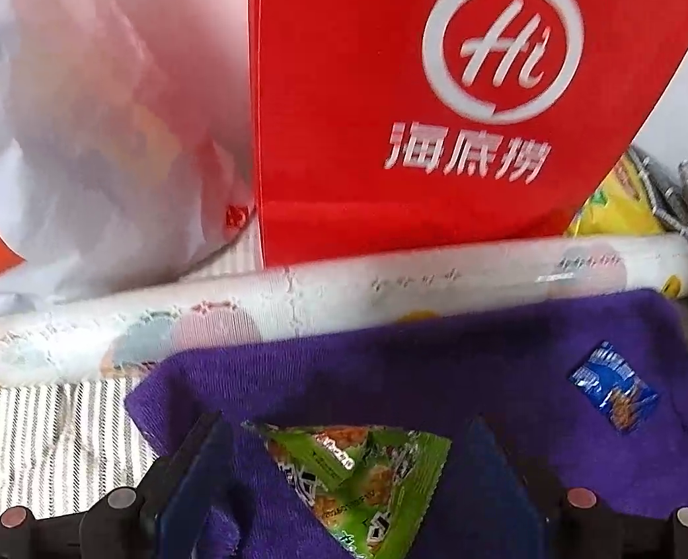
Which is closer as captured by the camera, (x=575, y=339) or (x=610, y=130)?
(x=610, y=130)

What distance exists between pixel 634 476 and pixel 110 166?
32.6 cm

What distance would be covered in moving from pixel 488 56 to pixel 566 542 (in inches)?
7.25

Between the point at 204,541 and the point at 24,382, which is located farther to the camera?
the point at 24,382

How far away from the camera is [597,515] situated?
0.193 feet

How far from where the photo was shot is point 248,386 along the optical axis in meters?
0.175

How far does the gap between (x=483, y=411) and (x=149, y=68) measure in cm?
25.1

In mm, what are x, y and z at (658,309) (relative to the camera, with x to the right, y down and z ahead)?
(231, 17, 233)

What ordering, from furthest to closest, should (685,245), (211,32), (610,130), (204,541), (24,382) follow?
(685,245), (211,32), (610,130), (24,382), (204,541)

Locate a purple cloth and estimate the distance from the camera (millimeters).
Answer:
[424, 368], 204 millimeters

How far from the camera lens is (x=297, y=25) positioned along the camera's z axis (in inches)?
5.44

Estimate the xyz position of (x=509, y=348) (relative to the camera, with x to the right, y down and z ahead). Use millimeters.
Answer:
(95, 38, 217)

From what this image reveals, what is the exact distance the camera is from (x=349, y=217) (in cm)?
22.9

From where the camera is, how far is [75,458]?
16.2 cm

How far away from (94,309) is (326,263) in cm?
11.8

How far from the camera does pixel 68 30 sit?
0.107 m

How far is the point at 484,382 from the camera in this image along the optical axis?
0.208m

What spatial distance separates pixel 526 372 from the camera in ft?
0.705

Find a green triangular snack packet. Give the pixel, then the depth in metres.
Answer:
[358, 486], 0.137 metres
